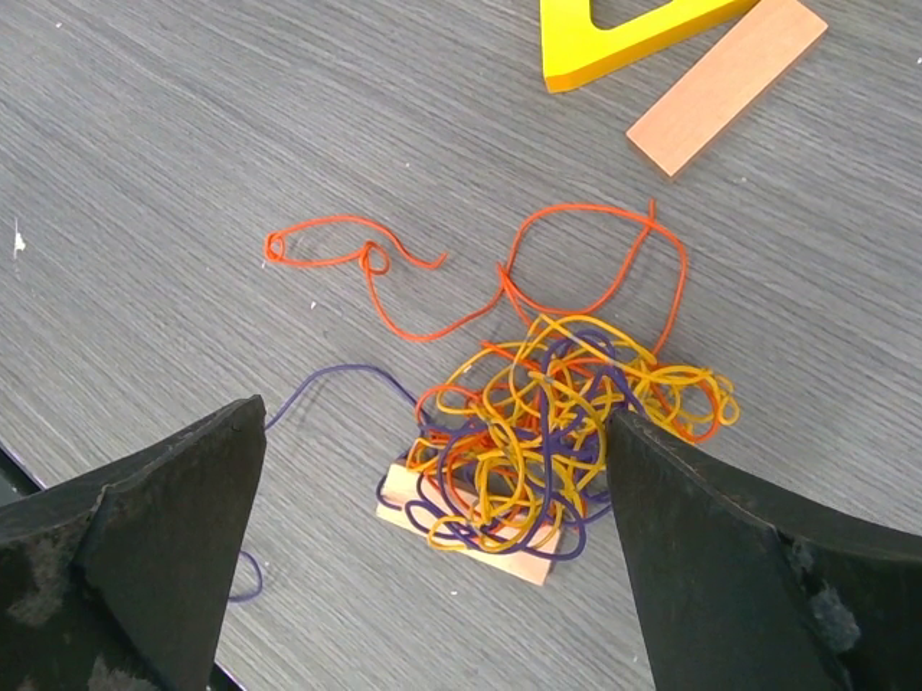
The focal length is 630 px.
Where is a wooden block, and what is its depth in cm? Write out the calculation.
Location: (778, 32)
Edge pixels: (703, 56), (749, 103)
Size in pixels = √((749 - 703)² + (103 - 56)²) = 66 px
Real size ≈ 2.5 cm
Depth = focal length · real size / size in pixels = 630 · 2.5 / 66 = 23.9 cm
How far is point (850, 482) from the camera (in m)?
0.225
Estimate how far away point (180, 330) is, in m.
0.318
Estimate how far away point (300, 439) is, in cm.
29.4
